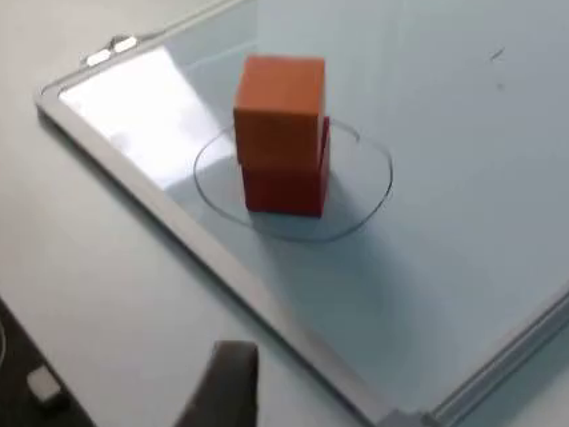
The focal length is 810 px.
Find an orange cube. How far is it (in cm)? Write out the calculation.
Location: (280, 111)
Endpoints: (276, 168), (281, 56)
Apparent size = √((281 - 276)² + (168 - 56)²) = 112 px
True size ≈ 6.7 cm
Depth = focal length · true size / apparent size = 810 · 6.7 / 112 = 48.5 cm
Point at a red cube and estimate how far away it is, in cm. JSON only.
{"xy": [287, 188], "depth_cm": 50.4}
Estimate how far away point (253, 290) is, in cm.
49.0
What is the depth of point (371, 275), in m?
0.495
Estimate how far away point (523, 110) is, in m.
0.592
